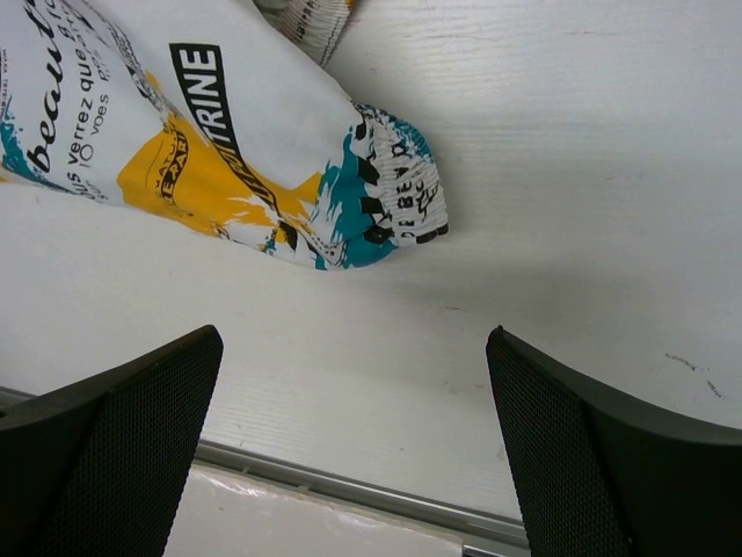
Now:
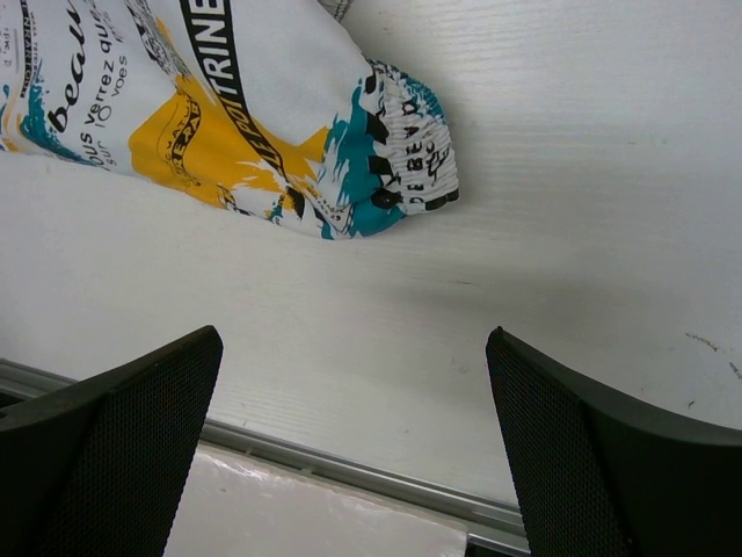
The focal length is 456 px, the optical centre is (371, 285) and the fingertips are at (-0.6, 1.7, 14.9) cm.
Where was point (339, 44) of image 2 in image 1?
[329, 96]
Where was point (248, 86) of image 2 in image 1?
[241, 135]
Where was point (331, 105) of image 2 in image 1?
[323, 152]
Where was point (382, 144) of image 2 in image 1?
[373, 186]
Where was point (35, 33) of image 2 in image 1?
[6, 69]
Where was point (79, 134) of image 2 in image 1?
[65, 173]
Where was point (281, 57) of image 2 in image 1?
[273, 109]
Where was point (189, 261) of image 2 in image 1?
[183, 288]
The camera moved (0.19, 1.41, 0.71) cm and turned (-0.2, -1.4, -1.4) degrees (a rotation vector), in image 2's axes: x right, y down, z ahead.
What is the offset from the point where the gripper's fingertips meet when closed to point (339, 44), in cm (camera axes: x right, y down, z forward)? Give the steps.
In image 1: (329, 96)
Lens distortion: small
Corrected for the turn = (329, 96) rotated by (0.2, 1.4, 1.4) degrees = (345, 94)
Shift in y = 94 - 44 = 50 px
Pixels from centre = 94 - 285 = -191 px
Depth = (focal length × move down - pixels from centre × move ahead) / shift = (456 × 1.41 - (-191) × 0.71) / 50 = (642.96 - (-135.61)) / 50 = 778.57 / 50 = 15.6 cm
Right of the camera = (x - centre x) × depth / focal length = (339 - 371) × 15.6 / 456 = -1.1 cm
Down from the camera = (y - centre y) × depth / focal length = (44 - 285) × 15.6 / 456 = -8.2 cm
From the fingertips = (right, down, depth) - fingertips = (-1.1, -8.2, 15.6) - (-0.6, 1.7, 14.9) = (-0.5, -9.9, 0.7) cm
Between the fingers? no
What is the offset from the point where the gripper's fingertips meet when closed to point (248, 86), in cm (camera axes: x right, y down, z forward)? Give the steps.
In image 1: (241, 135)
Lens distortion: small
Corrected for the turn = (241, 135) rotated by (0.2, 1.4, 1.4) degrees = (257, 131)
Shift in y = 131 - 86 = 45 px
Pixels from centre = 131 - 285 = -154 px
Depth = (focal length × move down - pixels from centre × move ahead) / shift = (456 × 1.41 - (-154) × 0.71) / 45 = (642.96 - (-109.34)) / 45 = 752.3 / 45 = 16.7 cm
Right of the camera = (x - centre x) × depth / focal length = (248 - 371) × 16.7 / 456 = -4.5 cm
Down from the camera = (y - centre y) × depth / focal length = (86 - 285) × 16.7 / 456 = -7.3 cm
From the fingertips = (right, down, depth) - fingertips = (-4.5, -7.3, 16.7) - (-0.6, 1.7, 14.9) = (-3.9, -9.0, 1.8) cm
Between the fingers? no
